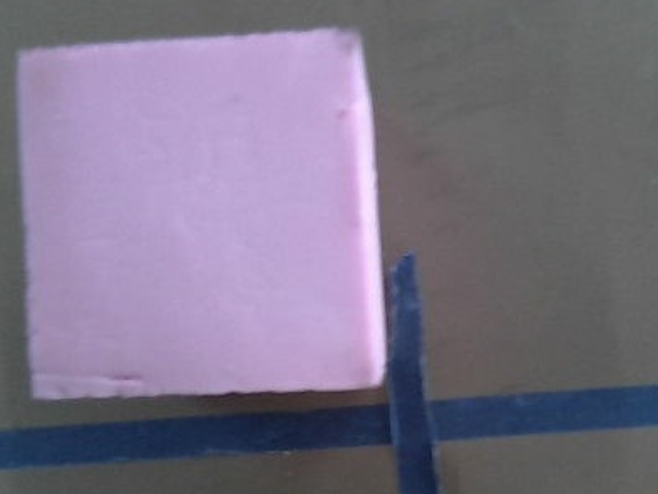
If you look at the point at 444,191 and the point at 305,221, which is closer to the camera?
the point at 305,221

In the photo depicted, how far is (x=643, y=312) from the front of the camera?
0.605ft

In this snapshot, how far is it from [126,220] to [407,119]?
0.269 ft

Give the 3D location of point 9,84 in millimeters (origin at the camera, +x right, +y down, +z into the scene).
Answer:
(-82, -41, 201)

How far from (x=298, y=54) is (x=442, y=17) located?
70 mm

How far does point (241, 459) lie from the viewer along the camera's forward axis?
18.9cm

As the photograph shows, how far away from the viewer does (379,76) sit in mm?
194

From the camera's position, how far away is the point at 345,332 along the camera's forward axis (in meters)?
0.133

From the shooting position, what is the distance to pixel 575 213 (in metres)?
0.188

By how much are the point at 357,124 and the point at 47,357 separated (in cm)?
6.8

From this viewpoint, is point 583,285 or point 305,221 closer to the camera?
point 305,221

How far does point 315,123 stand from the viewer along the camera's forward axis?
0.445 ft

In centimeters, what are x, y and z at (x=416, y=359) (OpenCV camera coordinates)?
(2.1, 2.7, 18.8)

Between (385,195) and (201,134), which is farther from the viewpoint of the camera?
(385,195)

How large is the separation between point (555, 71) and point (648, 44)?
23 millimetres

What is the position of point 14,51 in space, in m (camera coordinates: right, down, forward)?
(-0.081, -0.050, 0.202)

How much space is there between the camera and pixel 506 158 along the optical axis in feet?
0.623

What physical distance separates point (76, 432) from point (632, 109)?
158 millimetres

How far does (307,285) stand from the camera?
0.134m

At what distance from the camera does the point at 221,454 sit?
0.623 ft
